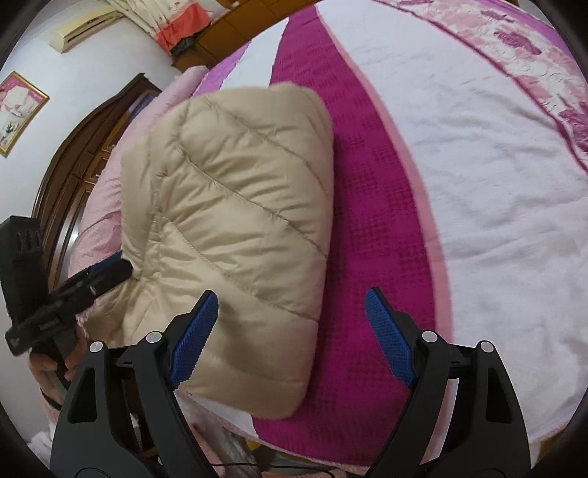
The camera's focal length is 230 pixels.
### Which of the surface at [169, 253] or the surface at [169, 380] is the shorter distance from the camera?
The surface at [169, 380].

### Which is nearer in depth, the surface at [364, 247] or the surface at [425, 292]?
The surface at [425, 292].

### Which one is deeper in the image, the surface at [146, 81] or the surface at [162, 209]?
The surface at [146, 81].

